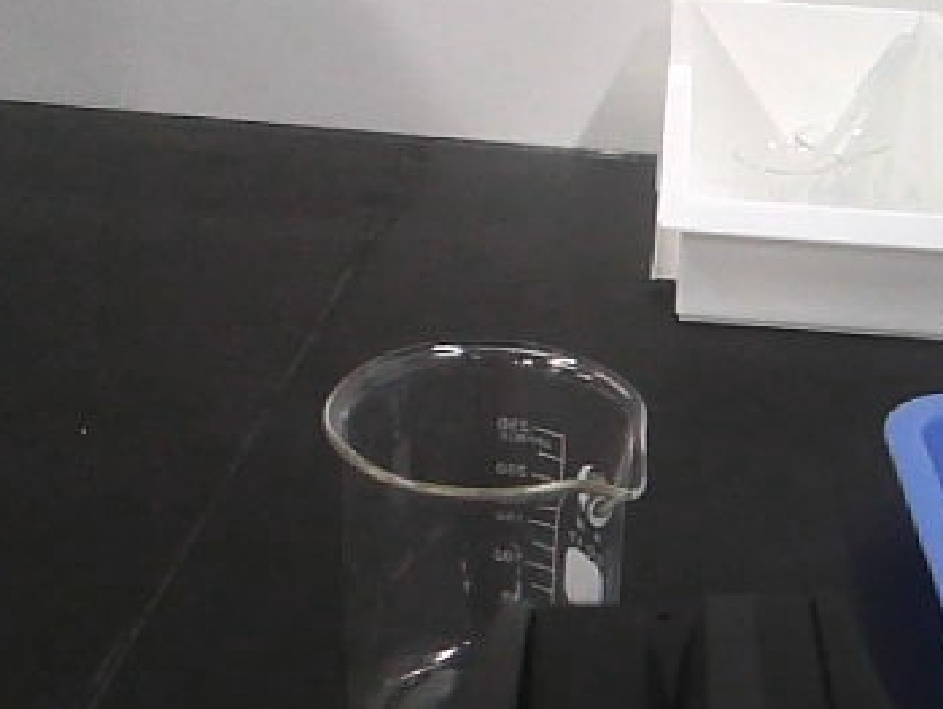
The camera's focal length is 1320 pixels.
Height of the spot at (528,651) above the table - 18.8 cm
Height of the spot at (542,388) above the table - 9.0 cm
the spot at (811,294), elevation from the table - 2.1 cm
